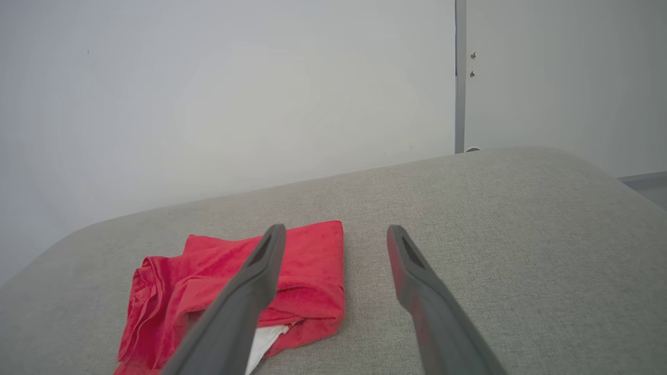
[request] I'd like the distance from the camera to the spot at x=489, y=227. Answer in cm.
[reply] 27.4 cm
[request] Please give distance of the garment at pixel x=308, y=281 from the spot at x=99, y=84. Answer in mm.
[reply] 738 mm
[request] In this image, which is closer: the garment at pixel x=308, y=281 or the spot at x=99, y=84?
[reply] the garment at pixel x=308, y=281
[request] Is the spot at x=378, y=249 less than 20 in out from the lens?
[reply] yes
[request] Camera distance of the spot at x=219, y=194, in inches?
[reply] 28.7 in
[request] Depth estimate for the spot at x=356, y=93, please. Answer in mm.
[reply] 570 mm
